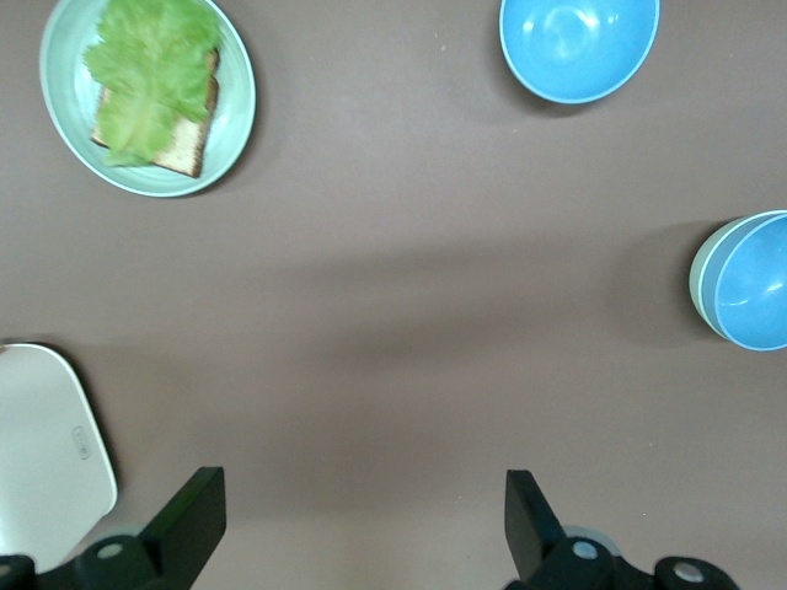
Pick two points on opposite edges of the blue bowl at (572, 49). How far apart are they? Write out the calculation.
Real span ≈ 12.3 cm
Edge pixels: (503, 51), (648, 51)
Span in pixels = 648 - 503 = 145 px
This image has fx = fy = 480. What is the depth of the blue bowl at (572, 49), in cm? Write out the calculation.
Distance from the camera = focal length · real span / span in pixels = 480 · 12.3 / 145 = 40.7 cm
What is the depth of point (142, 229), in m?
0.50
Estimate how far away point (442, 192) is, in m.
0.49
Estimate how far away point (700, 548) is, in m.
0.60
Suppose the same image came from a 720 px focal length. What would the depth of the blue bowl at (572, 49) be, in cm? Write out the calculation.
Distance from the camera = focal length · real span / span in pixels = 720 · 12.3 / 145 = 61.1 cm
